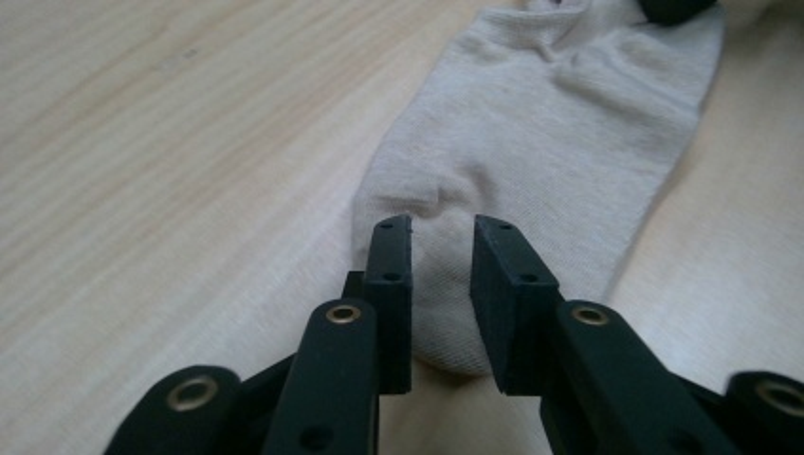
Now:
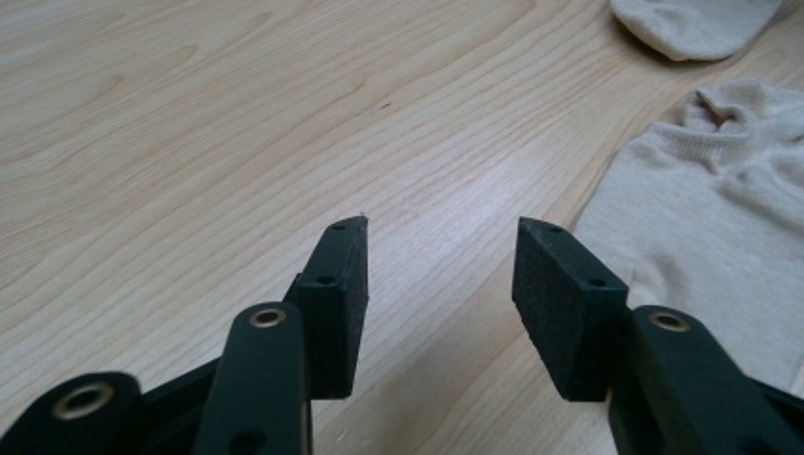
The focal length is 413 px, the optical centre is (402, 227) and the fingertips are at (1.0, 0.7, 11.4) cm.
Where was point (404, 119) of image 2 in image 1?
[214, 68]
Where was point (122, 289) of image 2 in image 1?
out of view
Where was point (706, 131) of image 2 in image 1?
[538, 11]
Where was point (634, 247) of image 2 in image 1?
[447, 160]
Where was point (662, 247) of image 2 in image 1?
[475, 155]
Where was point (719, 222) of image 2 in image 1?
[550, 118]
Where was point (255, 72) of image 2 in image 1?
[23, 25]
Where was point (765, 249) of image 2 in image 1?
[596, 141]
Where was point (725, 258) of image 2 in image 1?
[552, 159]
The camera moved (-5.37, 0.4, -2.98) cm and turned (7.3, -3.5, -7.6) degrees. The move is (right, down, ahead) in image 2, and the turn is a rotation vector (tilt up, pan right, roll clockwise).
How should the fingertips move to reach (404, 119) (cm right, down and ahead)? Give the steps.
In image 1: (214, 68)
Lens distortion: small
Corrected for the turn = (214, 68) rotated by (-7.3, 3.5, 7.6) degrees = (268, 109)
Disparity in x = 268 - 404 = -136 px
Pixels from centre = 268 - 402 = -134 px
Depth = (focal length × move right - pixels from centre × move ahead) / disparity = (413 × (-5.37) - (-134) × (-2.98)) / (-136) = (-2217.81 - 399.32) / (-136) = -2617.13 / (-136) = 19.2 cm
Right of the camera = (x - centre x) × depth / focal length = (404 - 402) × 19.2 / 413 = 0.1 cm
Down from the camera = (y - centre y) × depth / focal length = (119 - 227) × 19.2 / 413 = -5.0 cm
Offset = (right, down, depth) - fingertips = (0.1, -5.0, 19.2) - (1.0, 0.7, 11.4) = (-0.9, -5.7, 7.8) cm
Between the fingers? no
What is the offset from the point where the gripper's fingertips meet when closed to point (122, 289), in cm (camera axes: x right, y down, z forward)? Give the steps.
In image 1: out of view, so can't triangulate
Depth ≈ 15.1 cm
Right of the camera = (x - centre x) × depth / focal length = (122 - 402) × 15.1 / 413 = -10.2 cm
Down from the camera = (y - centre y) × depth / focal length = (289 - 227) × 15.1 / 413 = 2.3 cm
Offset = (right, down, depth) - fingertips = (-10.2, 2.3, 15.1) - (1.0, 0.7, 11.4) = (-11.2, 1.6, 3.7) cm
Between the fingers? no
